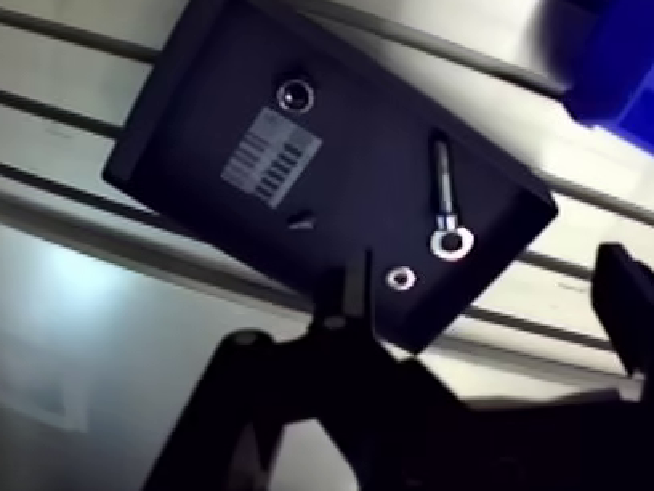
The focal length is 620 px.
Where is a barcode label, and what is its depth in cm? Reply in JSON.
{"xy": [266, 154], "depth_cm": 32.3}
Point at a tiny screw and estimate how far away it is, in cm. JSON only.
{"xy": [300, 219], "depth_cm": 33.8}
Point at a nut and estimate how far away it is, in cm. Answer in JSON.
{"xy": [294, 95], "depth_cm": 30.1}
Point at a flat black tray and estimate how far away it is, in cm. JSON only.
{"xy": [197, 68], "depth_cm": 29.9}
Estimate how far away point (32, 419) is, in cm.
43.6
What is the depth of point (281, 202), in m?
0.336
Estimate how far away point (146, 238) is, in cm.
36.1
